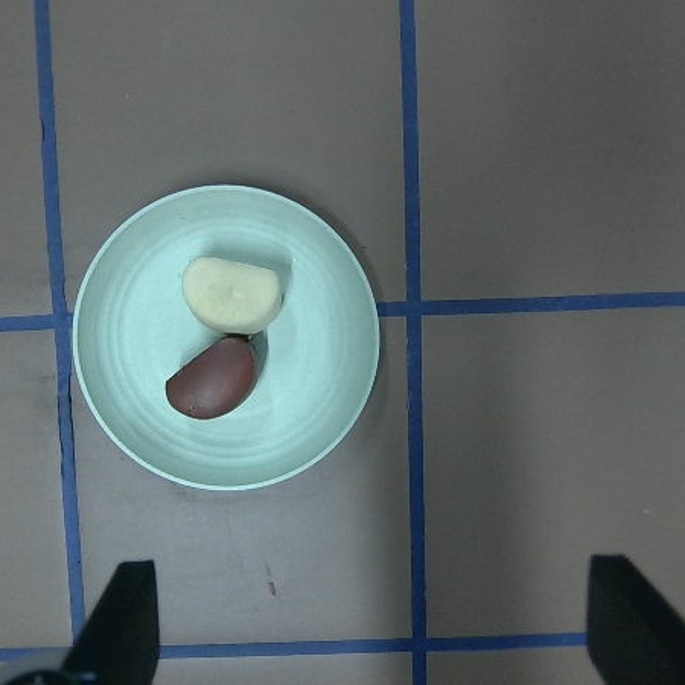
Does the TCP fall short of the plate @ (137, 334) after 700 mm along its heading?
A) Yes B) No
B) No
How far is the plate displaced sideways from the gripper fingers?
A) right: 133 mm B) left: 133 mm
B) left: 133 mm
